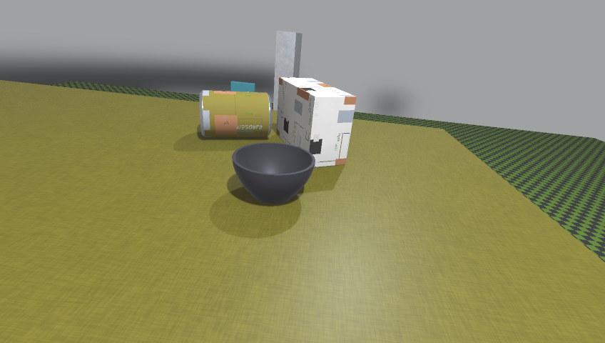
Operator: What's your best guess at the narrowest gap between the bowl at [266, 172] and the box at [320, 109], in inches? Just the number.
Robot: 1.6
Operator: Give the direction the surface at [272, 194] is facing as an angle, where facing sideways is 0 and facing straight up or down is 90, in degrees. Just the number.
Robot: 30
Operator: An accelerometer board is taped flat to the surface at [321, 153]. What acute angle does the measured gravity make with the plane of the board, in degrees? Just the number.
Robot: 0
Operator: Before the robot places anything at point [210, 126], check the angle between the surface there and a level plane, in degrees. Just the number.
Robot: 73
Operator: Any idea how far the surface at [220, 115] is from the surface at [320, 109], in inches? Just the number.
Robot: 6.4
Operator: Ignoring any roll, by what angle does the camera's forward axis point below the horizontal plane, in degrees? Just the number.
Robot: 25
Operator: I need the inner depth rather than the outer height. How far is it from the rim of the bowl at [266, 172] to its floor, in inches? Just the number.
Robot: 1.7
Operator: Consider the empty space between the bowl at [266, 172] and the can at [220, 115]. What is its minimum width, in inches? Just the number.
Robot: 4.6
